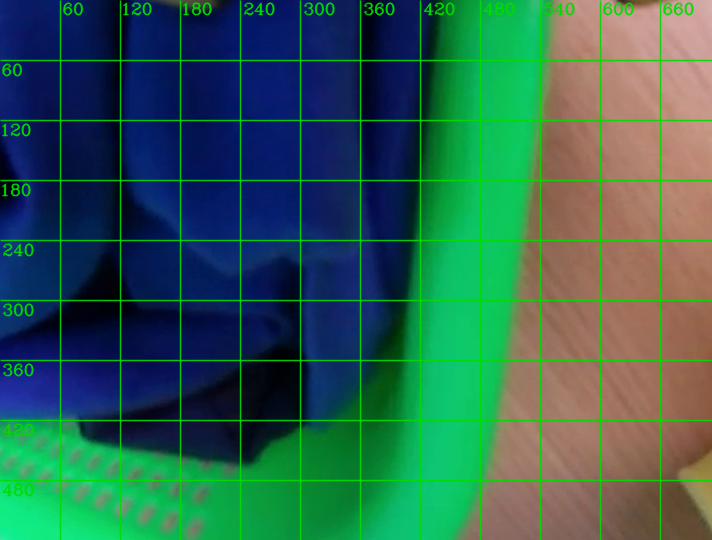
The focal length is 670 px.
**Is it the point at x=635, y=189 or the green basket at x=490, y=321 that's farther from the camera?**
The point at x=635, y=189.

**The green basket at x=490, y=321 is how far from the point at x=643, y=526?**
15.4 centimeters.

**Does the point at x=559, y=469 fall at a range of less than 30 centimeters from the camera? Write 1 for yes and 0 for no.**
1

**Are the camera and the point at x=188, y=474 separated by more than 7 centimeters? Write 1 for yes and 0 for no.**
1

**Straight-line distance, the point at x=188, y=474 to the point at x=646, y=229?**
14.5 centimeters.

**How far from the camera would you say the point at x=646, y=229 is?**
18.0 centimeters.

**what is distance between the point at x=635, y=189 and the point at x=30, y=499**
19.0 centimeters.

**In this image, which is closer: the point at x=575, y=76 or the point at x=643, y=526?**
The point at x=575, y=76.

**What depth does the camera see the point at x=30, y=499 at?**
15.3 centimeters.

